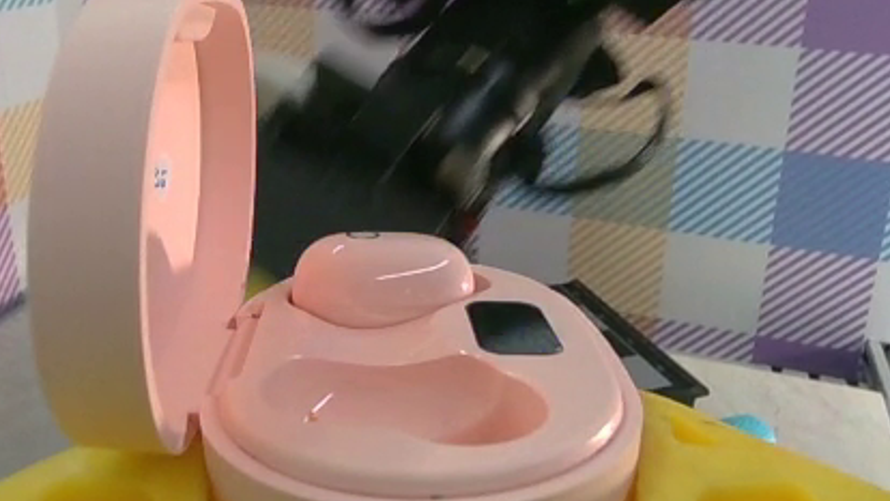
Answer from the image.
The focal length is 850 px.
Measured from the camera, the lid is 6.0 cm away.
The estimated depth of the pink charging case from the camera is 6.0 cm.
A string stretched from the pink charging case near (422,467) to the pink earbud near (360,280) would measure 2.8 cm.
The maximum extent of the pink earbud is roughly 2.0 cm.
